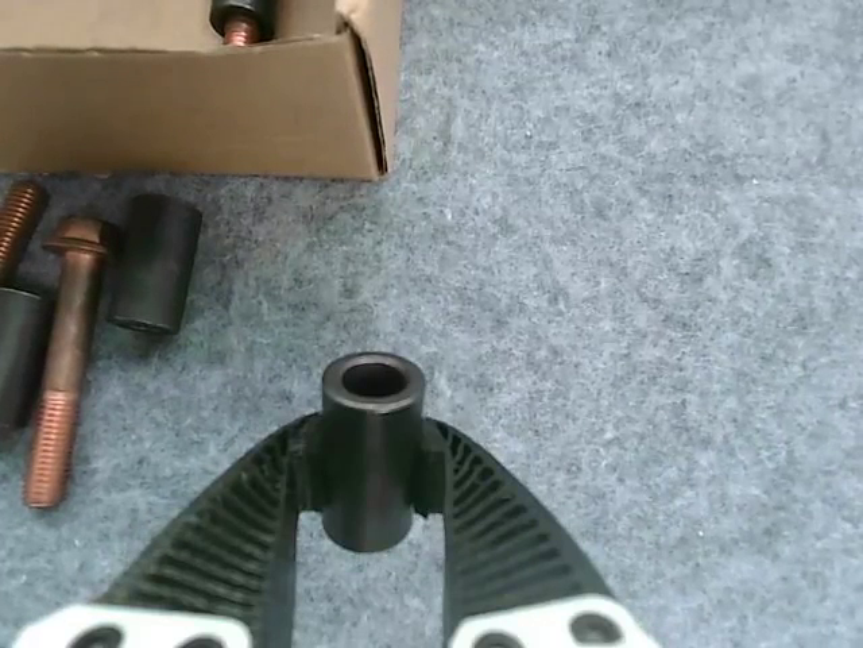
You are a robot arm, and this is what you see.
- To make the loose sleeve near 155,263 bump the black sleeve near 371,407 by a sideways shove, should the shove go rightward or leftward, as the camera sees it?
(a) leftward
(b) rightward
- (b) rightward
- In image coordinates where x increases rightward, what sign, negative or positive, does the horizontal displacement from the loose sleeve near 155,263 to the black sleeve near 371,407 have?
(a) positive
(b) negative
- (a) positive
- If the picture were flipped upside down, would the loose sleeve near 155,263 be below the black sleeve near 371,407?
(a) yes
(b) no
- (a) yes
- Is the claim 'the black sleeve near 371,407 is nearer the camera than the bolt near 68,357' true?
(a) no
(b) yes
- (b) yes
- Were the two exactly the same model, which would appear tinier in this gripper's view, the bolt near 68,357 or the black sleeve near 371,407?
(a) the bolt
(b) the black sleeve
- (a) the bolt
